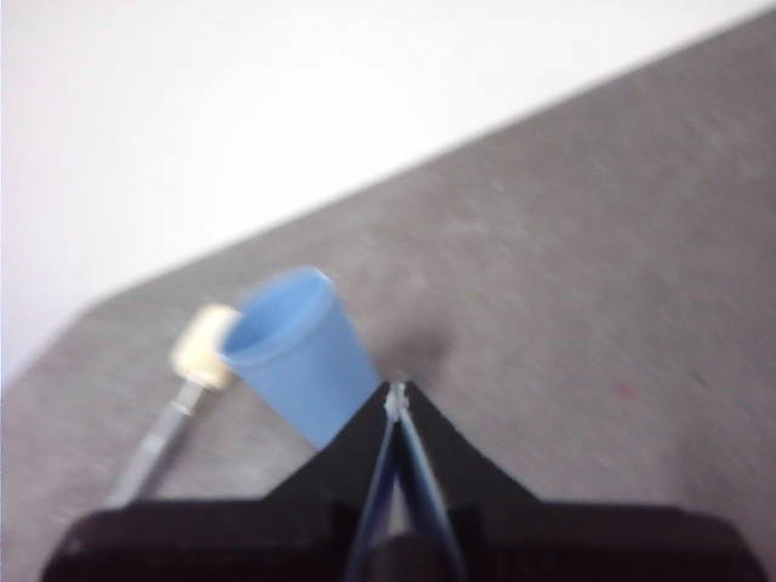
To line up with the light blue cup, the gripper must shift left.
